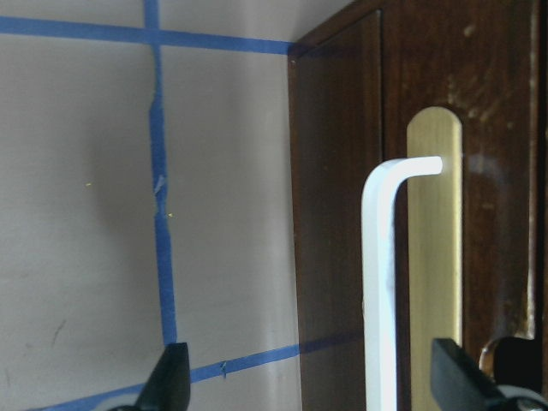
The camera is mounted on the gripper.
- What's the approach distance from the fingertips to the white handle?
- approximately 7 mm
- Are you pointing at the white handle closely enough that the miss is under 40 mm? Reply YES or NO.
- NO
